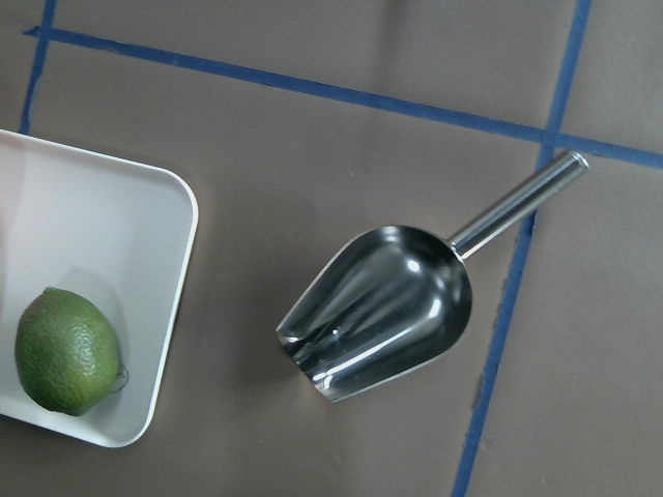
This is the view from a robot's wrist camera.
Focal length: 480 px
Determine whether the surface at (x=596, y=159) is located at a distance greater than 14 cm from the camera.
Yes.
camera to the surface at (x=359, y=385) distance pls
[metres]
Around 0.344 m.
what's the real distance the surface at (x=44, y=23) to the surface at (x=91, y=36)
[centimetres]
Around 4.4 cm.
